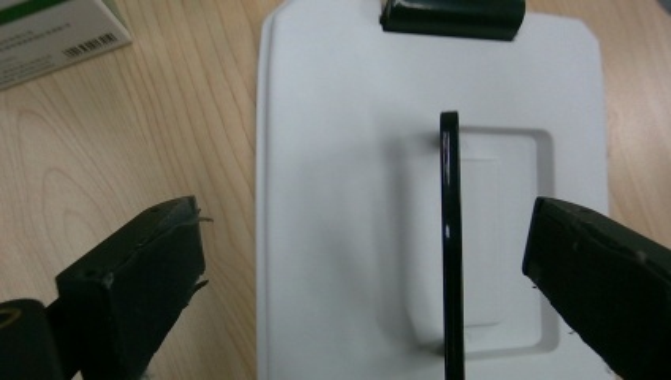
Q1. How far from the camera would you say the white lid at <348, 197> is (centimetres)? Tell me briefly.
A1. Roughly 15.3 cm.

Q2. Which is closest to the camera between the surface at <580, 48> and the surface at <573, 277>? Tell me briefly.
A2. Should be the surface at <573, 277>.

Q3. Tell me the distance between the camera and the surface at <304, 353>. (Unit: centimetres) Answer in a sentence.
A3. I'd estimate 14.7 cm.

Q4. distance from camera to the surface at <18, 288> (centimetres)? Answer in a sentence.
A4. Its depth is about 15.6 cm.

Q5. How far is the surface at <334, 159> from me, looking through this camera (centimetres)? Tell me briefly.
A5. Close to 15.2 cm.

